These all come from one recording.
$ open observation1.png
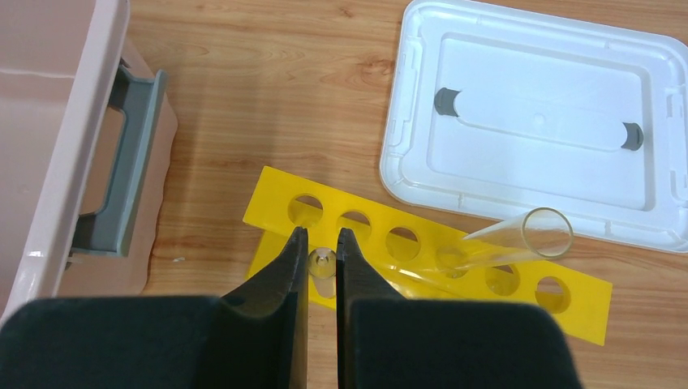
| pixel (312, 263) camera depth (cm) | 13.2 |
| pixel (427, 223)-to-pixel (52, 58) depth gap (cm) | 4.6 |
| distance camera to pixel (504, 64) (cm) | 34.8 |
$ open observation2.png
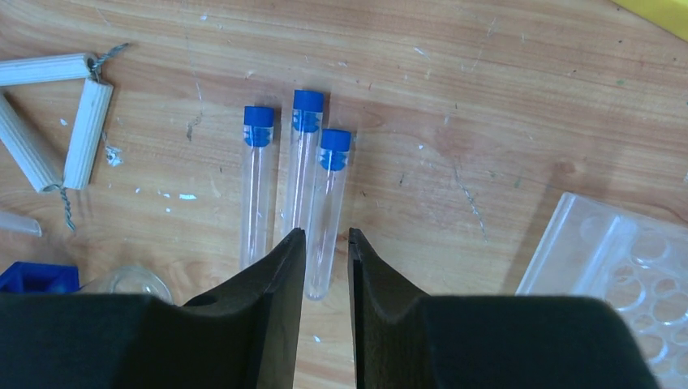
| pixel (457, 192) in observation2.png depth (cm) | 16.0 |
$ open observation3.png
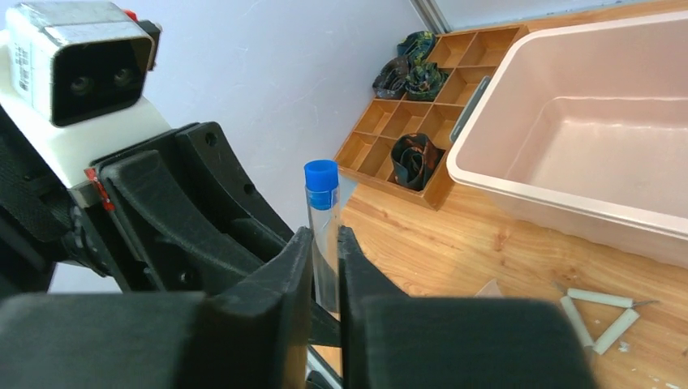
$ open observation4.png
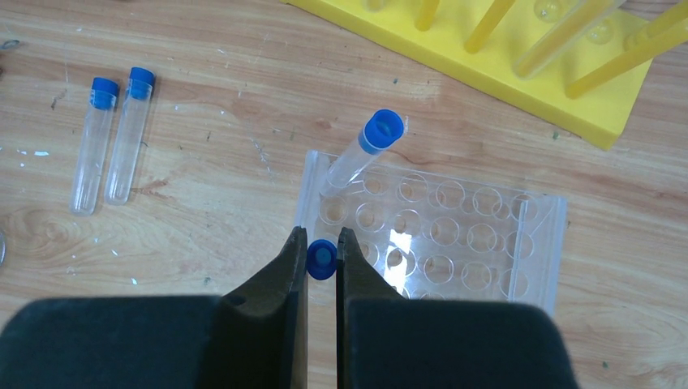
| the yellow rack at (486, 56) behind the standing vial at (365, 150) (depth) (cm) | 6.2 |
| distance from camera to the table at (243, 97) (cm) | 21.8 |
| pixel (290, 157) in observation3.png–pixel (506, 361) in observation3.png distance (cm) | 66.4 |
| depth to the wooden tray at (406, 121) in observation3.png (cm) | 70.5 |
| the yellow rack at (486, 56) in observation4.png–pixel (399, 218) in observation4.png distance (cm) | 10.9 |
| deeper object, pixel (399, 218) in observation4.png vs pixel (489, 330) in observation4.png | pixel (399, 218) in observation4.png |
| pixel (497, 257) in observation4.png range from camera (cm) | 20.4 |
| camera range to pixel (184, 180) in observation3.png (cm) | 17.2 |
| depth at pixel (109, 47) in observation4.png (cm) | 22.2 |
